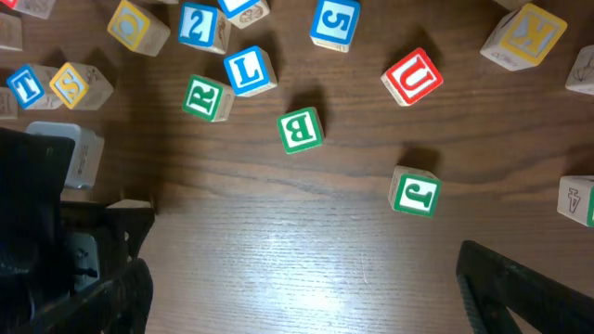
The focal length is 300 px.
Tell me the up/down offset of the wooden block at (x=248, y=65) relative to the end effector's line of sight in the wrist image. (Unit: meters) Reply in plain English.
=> Offset is 0.045m up.
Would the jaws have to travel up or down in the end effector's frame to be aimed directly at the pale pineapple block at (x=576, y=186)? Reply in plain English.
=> Go down.
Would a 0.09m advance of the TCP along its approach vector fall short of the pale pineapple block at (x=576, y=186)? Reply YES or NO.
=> YES
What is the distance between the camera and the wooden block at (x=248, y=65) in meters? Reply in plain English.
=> I'd estimate 0.230m.
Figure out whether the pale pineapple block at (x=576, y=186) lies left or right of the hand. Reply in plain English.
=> Hmm, right.
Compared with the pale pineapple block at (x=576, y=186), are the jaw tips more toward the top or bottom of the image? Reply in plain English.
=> The jaw tips are closer to the bottom edge than the pale pineapple block at (x=576, y=186).
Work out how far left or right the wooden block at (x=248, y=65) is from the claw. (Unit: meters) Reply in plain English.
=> It comes to 0.036m to the left.
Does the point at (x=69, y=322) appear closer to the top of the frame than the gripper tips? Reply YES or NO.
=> NO.
